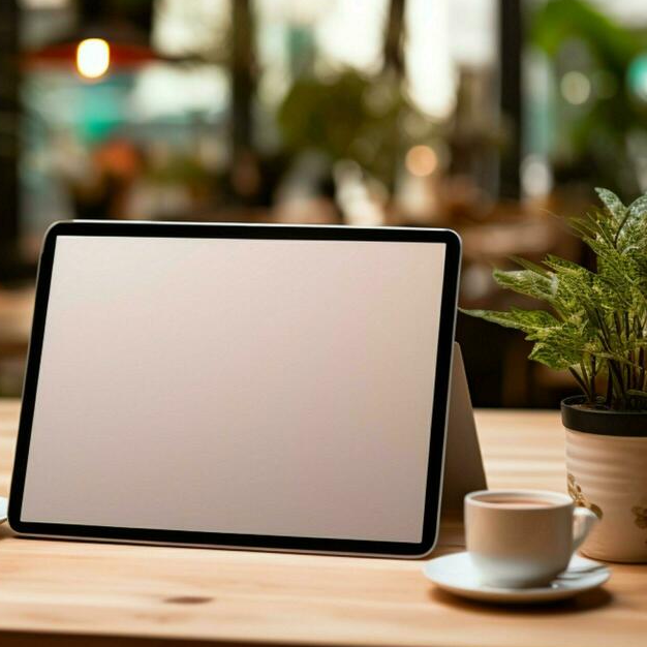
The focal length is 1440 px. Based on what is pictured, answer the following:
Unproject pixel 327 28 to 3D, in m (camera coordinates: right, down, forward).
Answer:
(0.02, -1.40, 6.79)

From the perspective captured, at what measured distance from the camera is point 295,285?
4.13ft

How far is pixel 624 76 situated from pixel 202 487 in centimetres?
717

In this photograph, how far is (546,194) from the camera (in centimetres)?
806

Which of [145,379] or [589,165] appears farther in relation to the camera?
[589,165]

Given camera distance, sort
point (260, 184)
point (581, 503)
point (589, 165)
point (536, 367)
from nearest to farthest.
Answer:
1. point (581, 503)
2. point (536, 367)
3. point (260, 184)
4. point (589, 165)

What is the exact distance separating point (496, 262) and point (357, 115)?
1236mm

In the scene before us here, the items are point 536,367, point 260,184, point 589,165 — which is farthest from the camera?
point 589,165

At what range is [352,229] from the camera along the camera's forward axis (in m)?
1.26

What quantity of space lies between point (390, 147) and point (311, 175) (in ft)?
1.35

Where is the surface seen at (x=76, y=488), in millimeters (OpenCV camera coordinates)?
(-211, 141, 1235)

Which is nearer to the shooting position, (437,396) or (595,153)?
(437,396)

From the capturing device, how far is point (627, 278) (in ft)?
3.73

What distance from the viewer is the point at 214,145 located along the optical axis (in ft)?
20.2

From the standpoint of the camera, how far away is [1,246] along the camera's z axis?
4.96 meters

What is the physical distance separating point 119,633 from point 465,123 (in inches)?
251

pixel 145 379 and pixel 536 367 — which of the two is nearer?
pixel 145 379

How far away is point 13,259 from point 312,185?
5.22 feet

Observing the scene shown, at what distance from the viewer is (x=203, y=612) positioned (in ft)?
3.31

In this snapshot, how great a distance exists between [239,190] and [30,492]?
4737 mm

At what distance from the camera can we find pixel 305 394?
1.22 metres

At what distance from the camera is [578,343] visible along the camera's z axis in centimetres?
115

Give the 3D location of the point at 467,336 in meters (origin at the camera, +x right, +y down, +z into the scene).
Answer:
(0.21, 0.02, 2.08)
